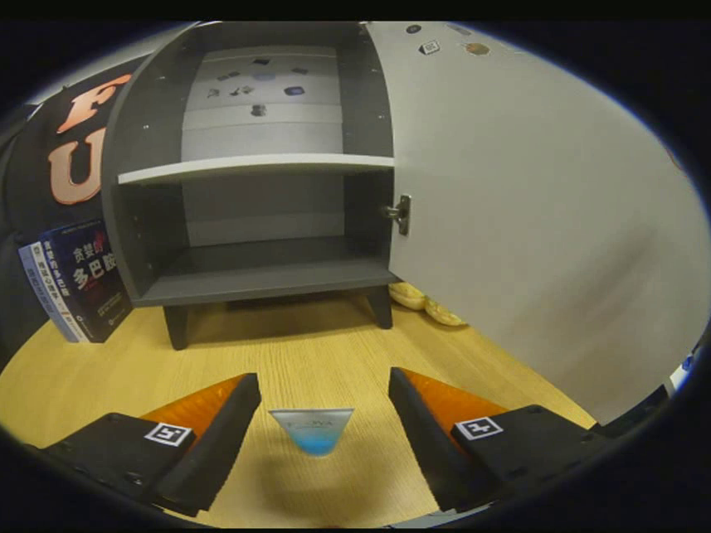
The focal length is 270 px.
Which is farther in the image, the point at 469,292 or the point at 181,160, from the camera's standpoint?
the point at 181,160

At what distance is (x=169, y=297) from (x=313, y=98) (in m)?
0.578

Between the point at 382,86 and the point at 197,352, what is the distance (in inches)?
20.80

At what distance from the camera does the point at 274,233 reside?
580 mm

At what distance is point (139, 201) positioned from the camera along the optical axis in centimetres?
29.4

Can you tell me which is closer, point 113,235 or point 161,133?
point 113,235

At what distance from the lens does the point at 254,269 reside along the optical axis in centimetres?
40.3

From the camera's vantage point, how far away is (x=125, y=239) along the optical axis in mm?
256

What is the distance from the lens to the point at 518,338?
7.73 inches

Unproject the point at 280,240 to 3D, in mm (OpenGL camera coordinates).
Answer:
(-160, 65, -569)

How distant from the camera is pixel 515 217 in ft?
0.624

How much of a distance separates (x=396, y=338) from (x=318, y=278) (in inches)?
6.11

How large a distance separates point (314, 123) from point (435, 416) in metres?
0.657

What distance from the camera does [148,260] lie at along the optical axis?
32.3 centimetres

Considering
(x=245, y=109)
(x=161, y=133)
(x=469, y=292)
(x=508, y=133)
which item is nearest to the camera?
(x=508, y=133)

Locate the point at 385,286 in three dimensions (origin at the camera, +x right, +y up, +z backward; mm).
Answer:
(46, -34, -415)

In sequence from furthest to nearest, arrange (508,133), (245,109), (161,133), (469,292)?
(245,109)
(161,133)
(469,292)
(508,133)

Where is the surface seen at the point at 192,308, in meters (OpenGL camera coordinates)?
(-0.296, -0.086, -0.427)

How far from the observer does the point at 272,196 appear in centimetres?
54.6

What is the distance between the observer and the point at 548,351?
0.164 m

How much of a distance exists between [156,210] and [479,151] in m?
0.463

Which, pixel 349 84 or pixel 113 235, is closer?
pixel 113 235

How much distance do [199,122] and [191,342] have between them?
53.5 cm
